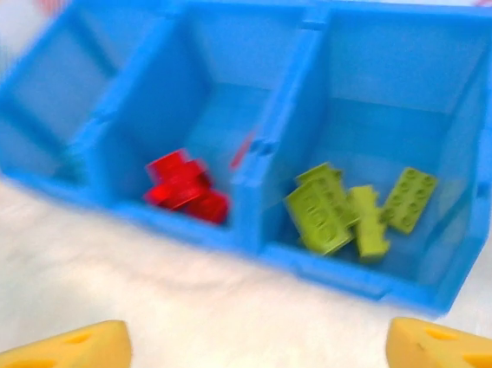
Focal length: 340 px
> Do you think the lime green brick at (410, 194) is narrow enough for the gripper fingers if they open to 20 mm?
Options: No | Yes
No
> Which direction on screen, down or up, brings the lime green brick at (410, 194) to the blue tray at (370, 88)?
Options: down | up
up
